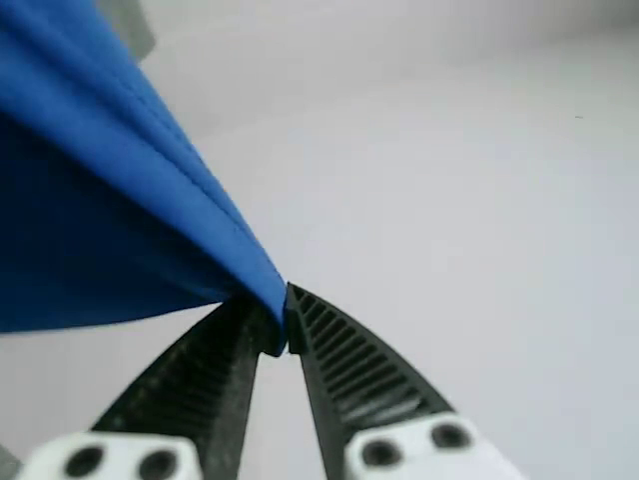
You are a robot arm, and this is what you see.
* **distant one of point (426, 283), point (24, 372):** point (24, 372)
* **point (475, 341) range from camera (inches):** 18.7
* **point (41, 417) depth estimate (inches):** 26.7
* **point (24, 372) → point (475, 341) length (inches):** 28.2
